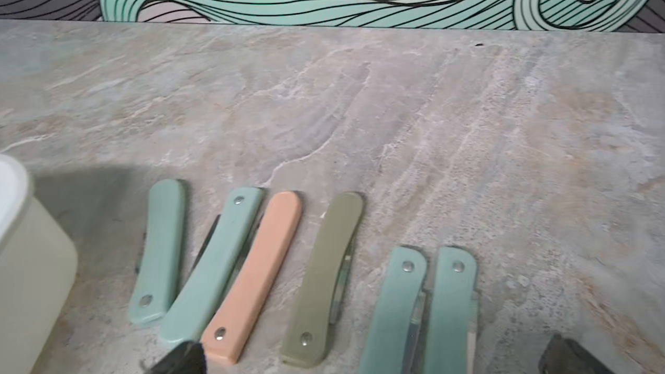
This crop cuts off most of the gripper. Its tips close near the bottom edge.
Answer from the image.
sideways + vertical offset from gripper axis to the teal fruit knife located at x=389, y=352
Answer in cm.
right: 1.0, down: 6.1
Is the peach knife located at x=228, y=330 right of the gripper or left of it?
left
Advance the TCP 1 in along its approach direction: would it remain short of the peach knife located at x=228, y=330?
yes
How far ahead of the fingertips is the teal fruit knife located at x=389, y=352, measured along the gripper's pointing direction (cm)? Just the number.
4.7
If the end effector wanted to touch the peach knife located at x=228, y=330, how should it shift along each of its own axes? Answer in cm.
left: 7.0, down: 6.3, forward: 5.9
